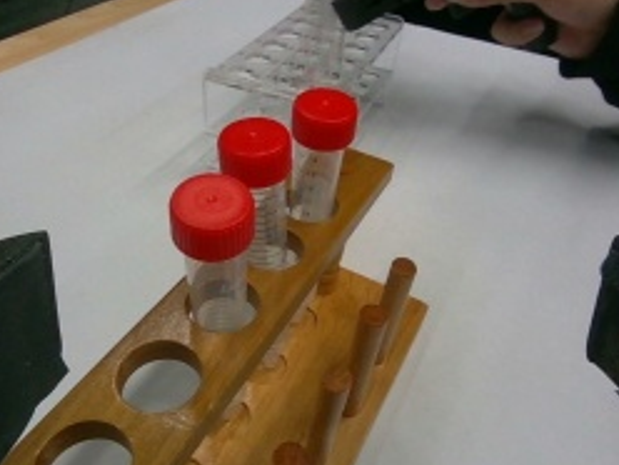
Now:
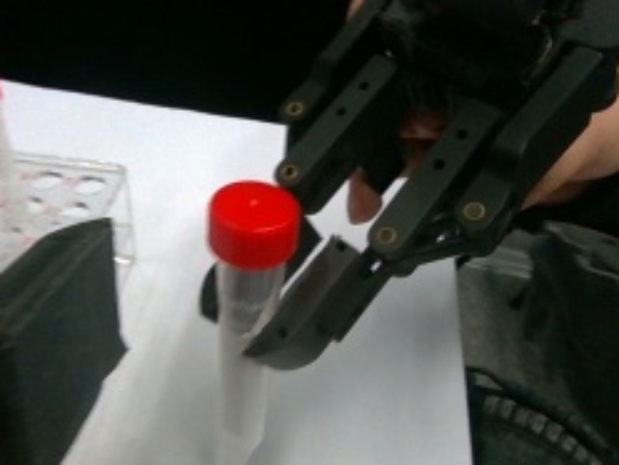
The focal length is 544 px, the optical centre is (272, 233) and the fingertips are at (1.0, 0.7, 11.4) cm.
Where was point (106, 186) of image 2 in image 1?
[379, 38]
